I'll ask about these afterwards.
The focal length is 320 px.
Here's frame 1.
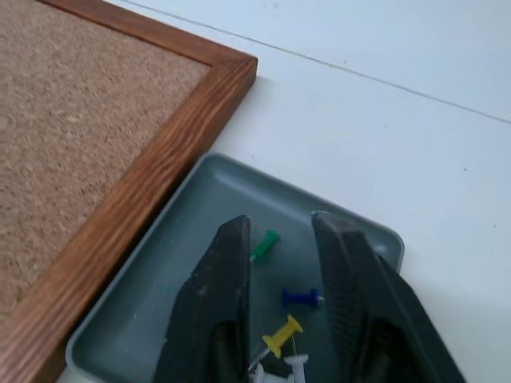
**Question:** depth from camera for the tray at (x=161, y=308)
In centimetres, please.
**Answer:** 11.4 centimetres

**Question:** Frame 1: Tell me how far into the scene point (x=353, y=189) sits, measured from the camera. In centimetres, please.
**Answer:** 15.6 centimetres

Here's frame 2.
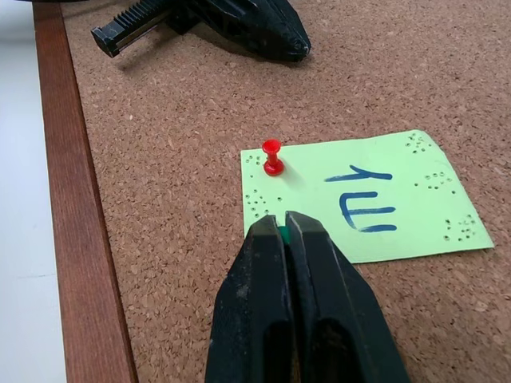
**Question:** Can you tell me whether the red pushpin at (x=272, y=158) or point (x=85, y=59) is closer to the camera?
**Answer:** the red pushpin at (x=272, y=158)

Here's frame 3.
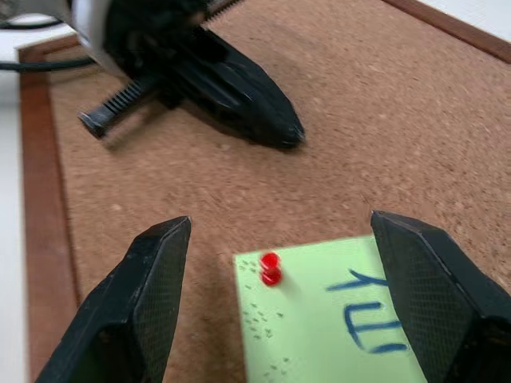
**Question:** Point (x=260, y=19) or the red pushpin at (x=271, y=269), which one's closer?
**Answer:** the red pushpin at (x=271, y=269)

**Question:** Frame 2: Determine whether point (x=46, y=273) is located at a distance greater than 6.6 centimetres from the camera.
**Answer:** yes

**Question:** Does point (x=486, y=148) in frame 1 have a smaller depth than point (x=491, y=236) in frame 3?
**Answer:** no

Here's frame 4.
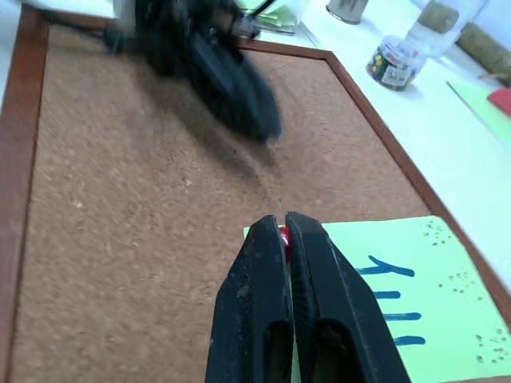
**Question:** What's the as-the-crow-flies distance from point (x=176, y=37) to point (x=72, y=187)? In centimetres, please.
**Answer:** 9.9 centimetres

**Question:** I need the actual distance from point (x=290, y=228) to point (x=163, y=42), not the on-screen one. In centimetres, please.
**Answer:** 14.7 centimetres

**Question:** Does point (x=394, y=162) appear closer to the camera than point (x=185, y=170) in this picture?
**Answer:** no

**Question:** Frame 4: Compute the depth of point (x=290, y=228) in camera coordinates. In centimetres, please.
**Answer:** 9.0 centimetres

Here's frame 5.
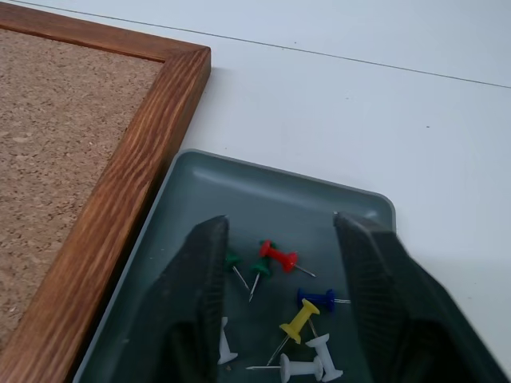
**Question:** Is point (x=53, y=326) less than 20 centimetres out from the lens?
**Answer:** yes

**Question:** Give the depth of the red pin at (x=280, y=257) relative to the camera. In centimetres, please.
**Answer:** 12.5 centimetres

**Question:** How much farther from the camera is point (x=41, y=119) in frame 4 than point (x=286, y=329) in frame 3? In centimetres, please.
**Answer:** 7.1 centimetres

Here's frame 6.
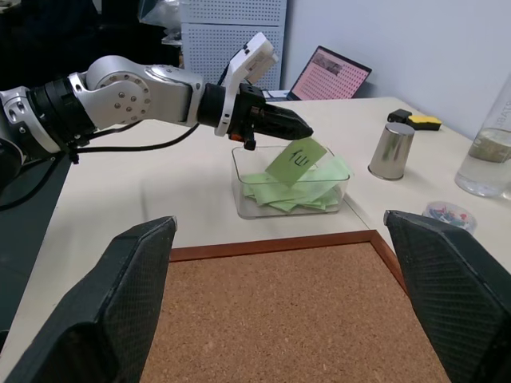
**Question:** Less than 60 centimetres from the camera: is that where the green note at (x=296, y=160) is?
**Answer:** yes

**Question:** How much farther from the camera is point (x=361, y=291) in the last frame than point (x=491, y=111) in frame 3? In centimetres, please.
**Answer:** 14.6 centimetres

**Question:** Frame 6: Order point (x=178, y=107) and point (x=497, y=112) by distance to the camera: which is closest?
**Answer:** point (x=178, y=107)

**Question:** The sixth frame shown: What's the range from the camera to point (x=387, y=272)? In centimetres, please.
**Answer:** 33.5 centimetres

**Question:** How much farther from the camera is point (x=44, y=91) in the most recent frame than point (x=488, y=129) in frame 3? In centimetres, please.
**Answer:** 13.3 centimetres

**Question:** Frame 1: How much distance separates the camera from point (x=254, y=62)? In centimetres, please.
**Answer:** 17.6 centimetres

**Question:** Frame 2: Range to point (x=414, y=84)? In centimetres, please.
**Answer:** 14.4 centimetres

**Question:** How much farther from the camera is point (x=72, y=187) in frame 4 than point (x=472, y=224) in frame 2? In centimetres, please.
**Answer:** 5.2 centimetres

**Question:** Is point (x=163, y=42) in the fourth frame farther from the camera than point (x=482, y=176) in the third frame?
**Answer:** yes

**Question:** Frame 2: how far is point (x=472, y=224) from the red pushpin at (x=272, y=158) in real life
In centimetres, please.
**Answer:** 7.1 centimetres

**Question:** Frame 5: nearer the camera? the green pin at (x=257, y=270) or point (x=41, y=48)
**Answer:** the green pin at (x=257, y=270)

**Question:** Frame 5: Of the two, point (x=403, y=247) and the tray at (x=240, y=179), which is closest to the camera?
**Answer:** point (x=403, y=247)

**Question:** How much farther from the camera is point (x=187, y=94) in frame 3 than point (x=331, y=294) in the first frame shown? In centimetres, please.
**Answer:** 7.8 centimetres

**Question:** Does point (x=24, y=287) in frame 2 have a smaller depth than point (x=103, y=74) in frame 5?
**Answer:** yes

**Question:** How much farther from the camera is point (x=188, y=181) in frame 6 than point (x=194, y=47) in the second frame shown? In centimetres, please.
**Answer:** 30.2 centimetres

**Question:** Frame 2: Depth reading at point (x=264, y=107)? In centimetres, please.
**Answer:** 14.3 centimetres

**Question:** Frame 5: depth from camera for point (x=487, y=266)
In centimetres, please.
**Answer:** 14.0 centimetres

